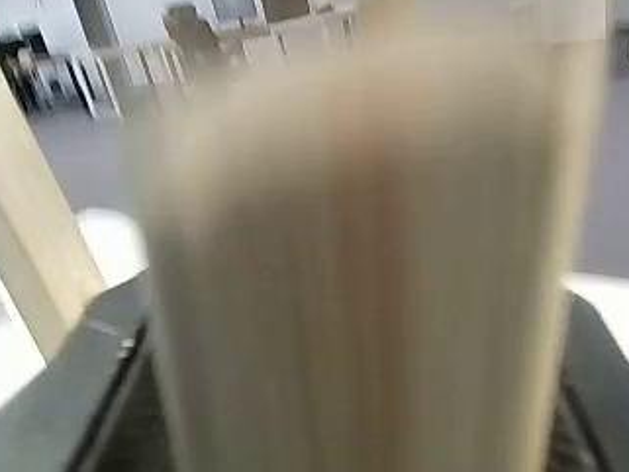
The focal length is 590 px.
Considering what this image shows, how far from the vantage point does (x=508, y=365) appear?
0.054 metres

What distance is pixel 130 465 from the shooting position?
0.215 feet

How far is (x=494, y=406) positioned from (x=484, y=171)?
0.87 inches

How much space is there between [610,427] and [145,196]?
0.166 feet

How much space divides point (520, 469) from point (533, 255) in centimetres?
2.2

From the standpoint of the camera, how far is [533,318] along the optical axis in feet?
0.175

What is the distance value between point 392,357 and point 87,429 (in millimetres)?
32

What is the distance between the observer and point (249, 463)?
0.059 m

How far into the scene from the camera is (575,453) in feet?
0.193

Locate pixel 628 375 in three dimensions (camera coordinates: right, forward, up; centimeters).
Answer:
(3.5, 6.4, -1.5)

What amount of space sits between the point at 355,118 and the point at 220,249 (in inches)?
0.65

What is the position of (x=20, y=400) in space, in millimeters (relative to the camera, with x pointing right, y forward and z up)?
(-31, 65, -17)

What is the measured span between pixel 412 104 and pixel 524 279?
0.72 inches

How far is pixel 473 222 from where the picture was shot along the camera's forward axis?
0.165ft

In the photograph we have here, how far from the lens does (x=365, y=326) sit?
5.3cm

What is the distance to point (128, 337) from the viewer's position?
6.9cm

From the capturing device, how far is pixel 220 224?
52 millimetres

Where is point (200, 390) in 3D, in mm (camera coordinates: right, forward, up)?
(-11, 58, -15)
